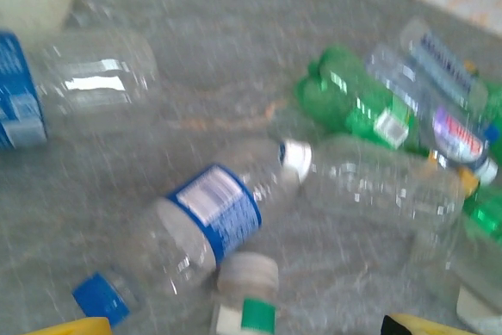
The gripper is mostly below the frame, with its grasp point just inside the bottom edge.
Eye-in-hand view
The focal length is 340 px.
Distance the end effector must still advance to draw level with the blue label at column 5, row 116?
11.1 centimetres.
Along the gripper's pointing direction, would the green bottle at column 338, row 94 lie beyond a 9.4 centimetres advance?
Yes.
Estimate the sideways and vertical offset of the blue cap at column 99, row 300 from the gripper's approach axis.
7.6 centimetres left and 4.9 centimetres down.
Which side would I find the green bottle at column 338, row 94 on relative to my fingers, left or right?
Right.
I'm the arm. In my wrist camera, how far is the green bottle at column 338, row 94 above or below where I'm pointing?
3.4 centimetres up.
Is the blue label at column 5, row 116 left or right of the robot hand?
Left.
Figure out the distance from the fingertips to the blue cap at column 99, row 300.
11.2 centimetres.
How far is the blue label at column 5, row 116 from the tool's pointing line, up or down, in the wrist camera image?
3.8 centimetres up.
